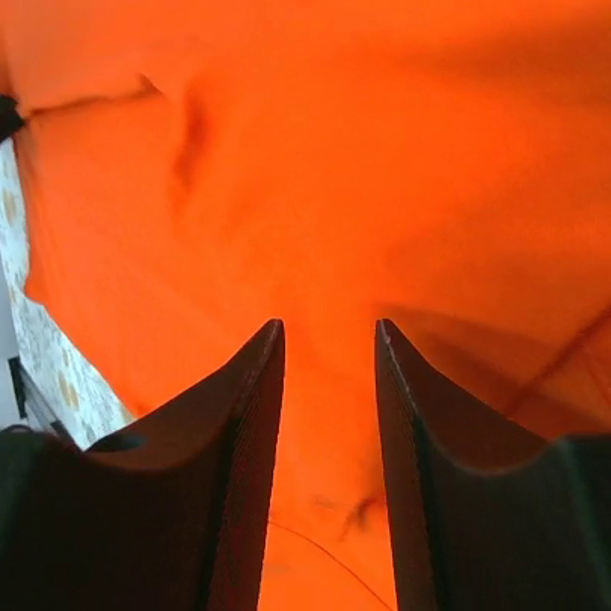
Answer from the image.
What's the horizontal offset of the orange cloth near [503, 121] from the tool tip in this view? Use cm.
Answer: For the orange cloth near [503, 121]: 3.8 cm to the right.
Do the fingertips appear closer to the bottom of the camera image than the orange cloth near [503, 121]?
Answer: Yes.
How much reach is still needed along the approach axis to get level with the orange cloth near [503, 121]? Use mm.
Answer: The orange cloth near [503, 121]: 23 mm.
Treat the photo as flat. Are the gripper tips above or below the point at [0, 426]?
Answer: The gripper tips appear above the point at [0, 426] in the photo.
